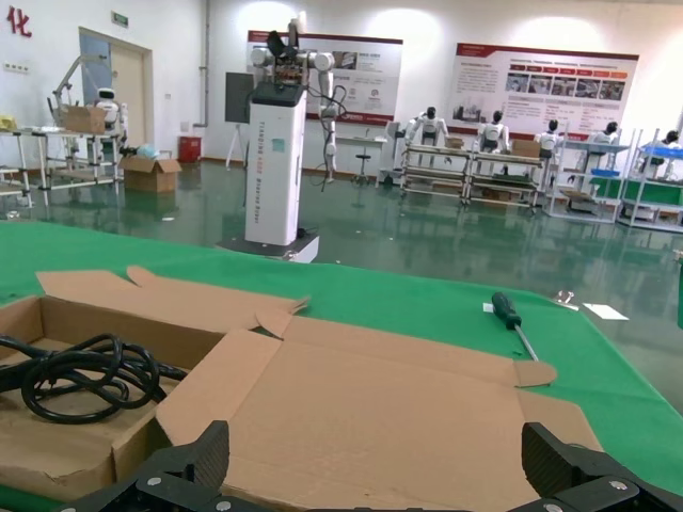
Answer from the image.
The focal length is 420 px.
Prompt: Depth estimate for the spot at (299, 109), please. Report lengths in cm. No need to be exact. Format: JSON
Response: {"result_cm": 243}

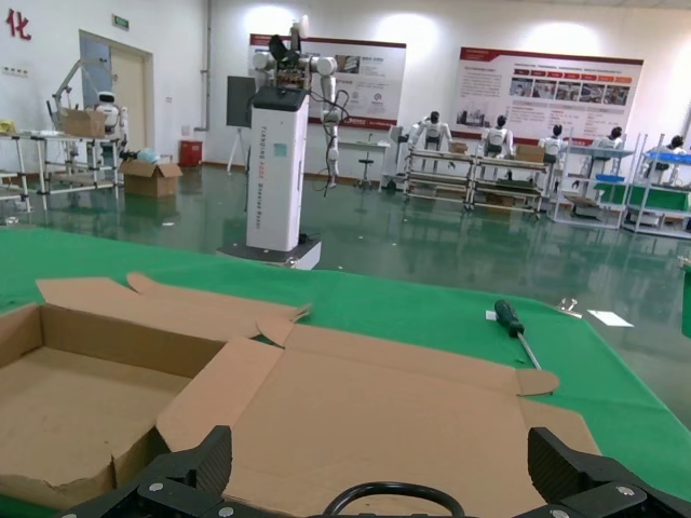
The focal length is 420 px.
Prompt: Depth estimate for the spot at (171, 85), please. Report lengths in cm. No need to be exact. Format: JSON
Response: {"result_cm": 627}

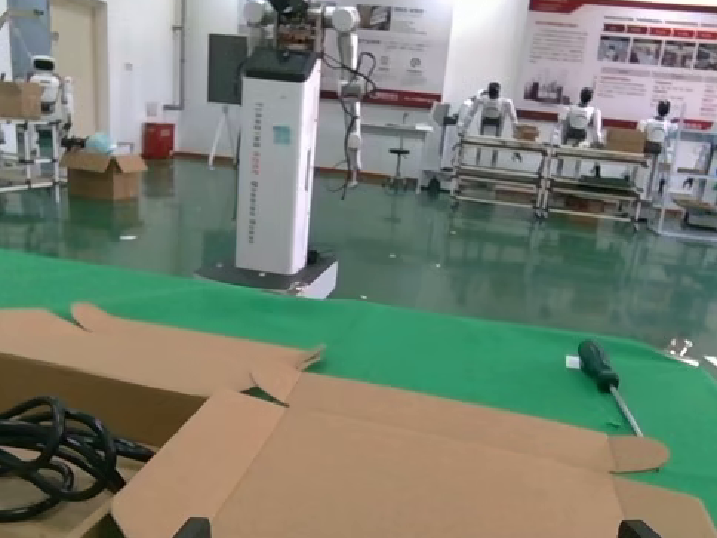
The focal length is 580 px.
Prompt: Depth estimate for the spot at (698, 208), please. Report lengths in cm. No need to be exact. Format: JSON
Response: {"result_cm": 553}

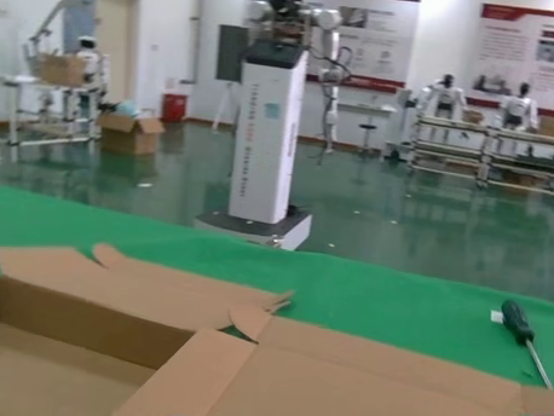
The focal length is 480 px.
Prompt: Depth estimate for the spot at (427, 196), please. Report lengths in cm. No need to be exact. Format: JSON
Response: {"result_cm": 495}

